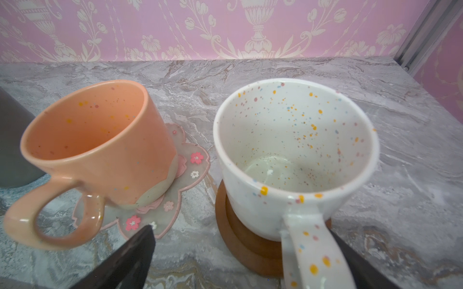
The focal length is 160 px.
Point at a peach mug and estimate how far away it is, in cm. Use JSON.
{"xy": [94, 117], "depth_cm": 16.4}
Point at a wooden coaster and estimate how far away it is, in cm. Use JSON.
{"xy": [258, 252], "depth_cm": 13.6}
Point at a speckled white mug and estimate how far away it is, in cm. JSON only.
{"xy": [296, 141], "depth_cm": 14.2}
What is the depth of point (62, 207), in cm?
18.5
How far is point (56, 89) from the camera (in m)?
0.358
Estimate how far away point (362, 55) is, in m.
0.382
